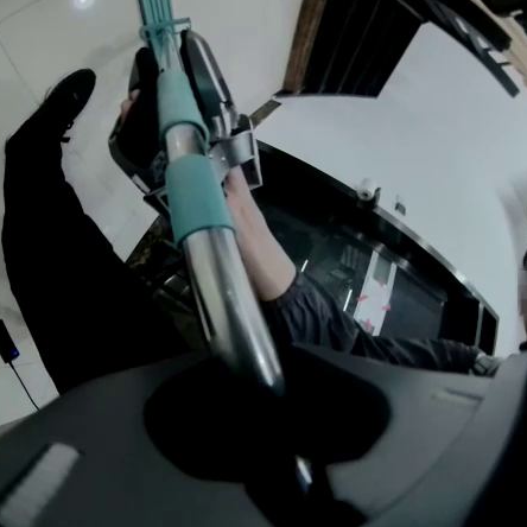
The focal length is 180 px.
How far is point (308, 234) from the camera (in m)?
1.14
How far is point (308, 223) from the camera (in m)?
1.15
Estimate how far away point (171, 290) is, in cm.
87.1
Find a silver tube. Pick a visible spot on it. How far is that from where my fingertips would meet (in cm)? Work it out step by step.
Where the fingertips would meet: at (270, 345), depth: about 11.0 cm
Silver tube: at (235, 325), depth: about 7.8 cm
Ahead = object depth - fingertip depth = 7.8 - 11.0 = -3.2 cm
Right of the fingertips: about -1.8 cm
Down from the fingertips: about -2.5 cm
Distance = sqrt(ahead^2 + right^2 + down^2) = sqrt((-3.2)^2 + (-1.8)^2 + (-2.5)^2) = 4.4 cm
